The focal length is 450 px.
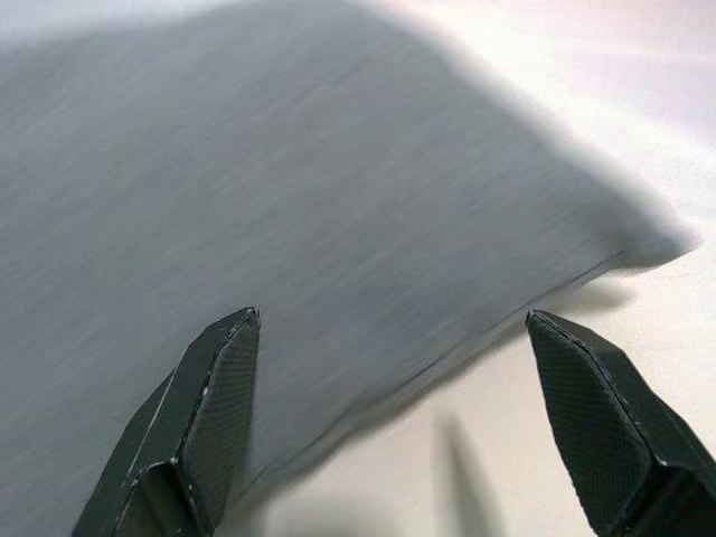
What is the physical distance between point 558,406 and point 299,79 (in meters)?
0.140

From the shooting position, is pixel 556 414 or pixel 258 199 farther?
pixel 258 199

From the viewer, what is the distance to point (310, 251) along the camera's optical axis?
0.458 feet

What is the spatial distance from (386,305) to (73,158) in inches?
4.51

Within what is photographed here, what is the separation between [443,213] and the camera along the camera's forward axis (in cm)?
15.2

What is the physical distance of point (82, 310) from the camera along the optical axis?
0.413ft

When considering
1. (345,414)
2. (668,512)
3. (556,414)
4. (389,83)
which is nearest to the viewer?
(668,512)

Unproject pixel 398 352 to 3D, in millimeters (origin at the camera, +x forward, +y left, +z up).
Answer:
(137, -11, -27)

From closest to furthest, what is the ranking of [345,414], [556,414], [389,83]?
[556,414] < [345,414] < [389,83]

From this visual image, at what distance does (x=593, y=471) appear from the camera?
0.083 meters

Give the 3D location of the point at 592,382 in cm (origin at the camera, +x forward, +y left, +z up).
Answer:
(8.3, -4.2, -2.2)

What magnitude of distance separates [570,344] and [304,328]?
2.75 inches

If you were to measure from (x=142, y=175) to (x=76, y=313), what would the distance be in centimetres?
4.9

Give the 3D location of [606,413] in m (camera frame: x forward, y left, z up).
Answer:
(0.078, -0.042, -0.026)

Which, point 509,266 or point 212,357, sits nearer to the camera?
point 212,357

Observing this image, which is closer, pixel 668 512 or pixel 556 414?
pixel 668 512

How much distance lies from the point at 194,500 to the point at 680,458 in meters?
0.073

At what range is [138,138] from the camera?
0.155m

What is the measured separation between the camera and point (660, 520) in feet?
0.234

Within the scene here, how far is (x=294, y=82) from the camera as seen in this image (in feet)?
0.561

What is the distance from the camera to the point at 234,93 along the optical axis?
0.167m

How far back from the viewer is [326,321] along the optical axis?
0.437 feet

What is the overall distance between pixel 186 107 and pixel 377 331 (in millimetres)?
105
